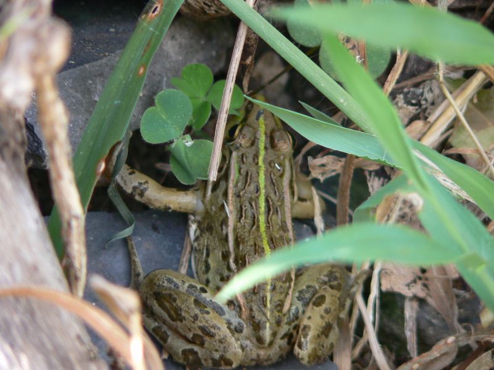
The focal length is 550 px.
the dry grass stem at column 62, row 157 depth value (centimeters) = 10.4
real distance the dry grass stem at column 62, row 157 to the green grass blade at column 346, row 252 (centimeters) = 5.6
the green grass blade at column 346, row 252 depth (from camera) (centimeters) = 9.8
